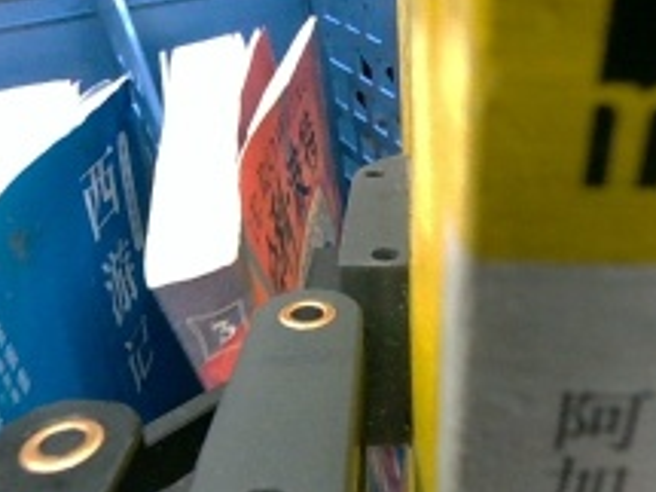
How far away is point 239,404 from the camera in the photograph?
0.212 ft

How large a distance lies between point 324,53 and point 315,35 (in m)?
0.026

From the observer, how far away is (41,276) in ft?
0.584

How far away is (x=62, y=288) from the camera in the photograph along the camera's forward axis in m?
0.193

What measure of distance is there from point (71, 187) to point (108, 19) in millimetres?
68

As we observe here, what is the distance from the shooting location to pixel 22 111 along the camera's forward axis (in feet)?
0.708

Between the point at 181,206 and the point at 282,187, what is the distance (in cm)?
5.7

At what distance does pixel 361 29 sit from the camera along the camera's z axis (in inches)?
9.67

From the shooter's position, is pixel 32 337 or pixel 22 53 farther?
pixel 22 53

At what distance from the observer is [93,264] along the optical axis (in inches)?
8.60

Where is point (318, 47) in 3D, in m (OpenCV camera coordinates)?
(-0.003, -0.079, 0.266)

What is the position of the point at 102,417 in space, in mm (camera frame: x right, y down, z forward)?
(-21, 16, 68)

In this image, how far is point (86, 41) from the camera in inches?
10.22

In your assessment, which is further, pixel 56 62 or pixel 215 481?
pixel 56 62

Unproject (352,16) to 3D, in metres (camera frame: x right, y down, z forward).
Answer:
(0.010, -0.087, 0.251)

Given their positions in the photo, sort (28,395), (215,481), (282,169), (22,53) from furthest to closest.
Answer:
(22,53) → (282,169) → (28,395) → (215,481)

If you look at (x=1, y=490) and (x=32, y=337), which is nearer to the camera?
(x=1, y=490)

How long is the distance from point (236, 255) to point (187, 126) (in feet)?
0.227

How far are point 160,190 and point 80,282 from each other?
0.230ft

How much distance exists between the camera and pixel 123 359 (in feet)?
0.795

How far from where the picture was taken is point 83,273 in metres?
0.211

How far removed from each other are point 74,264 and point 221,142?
6.6cm

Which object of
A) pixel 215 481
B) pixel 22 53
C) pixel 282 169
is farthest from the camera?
pixel 22 53
